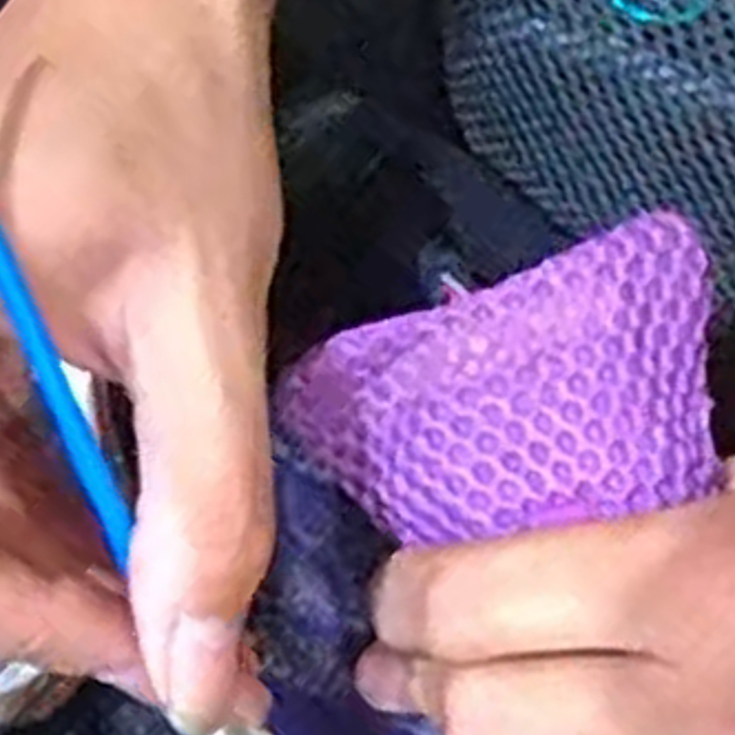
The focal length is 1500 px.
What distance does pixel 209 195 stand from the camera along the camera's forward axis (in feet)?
0.774

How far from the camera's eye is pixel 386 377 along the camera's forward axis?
26.5cm

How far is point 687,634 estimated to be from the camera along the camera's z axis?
229mm

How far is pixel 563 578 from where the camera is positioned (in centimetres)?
23.8

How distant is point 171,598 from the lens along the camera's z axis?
22.1 cm

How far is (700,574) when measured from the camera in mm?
229

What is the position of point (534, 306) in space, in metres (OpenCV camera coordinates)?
(0.029, -0.010, 0.255)

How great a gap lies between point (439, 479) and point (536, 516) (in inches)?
0.73

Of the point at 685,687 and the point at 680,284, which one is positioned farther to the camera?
the point at 680,284

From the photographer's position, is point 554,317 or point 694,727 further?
point 554,317

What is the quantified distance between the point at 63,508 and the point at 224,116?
0.068 meters

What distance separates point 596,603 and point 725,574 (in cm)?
2.1

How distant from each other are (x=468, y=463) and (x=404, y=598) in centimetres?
2.5

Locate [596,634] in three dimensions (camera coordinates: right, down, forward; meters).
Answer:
(0.036, 0.042, 0.236)

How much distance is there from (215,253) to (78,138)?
2.7 cm

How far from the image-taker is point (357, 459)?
271 millimetres

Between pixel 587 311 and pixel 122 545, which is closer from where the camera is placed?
pixel 122 545

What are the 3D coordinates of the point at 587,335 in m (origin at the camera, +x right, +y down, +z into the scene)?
(0.037, -0.005, 0.252)

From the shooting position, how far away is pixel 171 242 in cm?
23.0

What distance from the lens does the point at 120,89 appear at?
23.2 centimetres

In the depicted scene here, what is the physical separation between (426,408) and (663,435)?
1.62 inches
